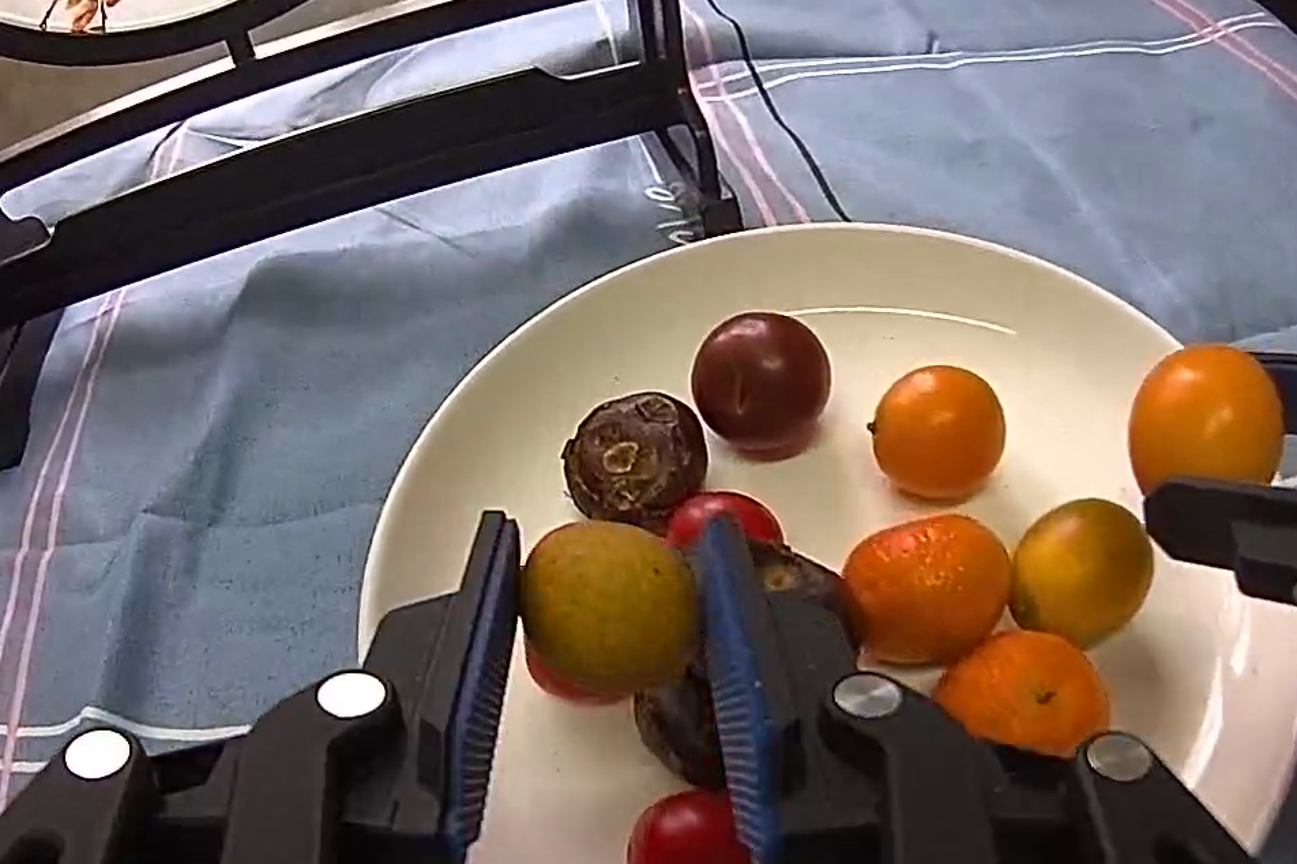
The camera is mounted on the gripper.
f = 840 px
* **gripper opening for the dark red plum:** 4.1 centimeters
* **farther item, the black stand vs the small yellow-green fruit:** the black stand
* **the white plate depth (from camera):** 27.5 centimeters
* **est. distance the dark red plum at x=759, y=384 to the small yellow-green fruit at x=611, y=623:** 14.0 centimeters
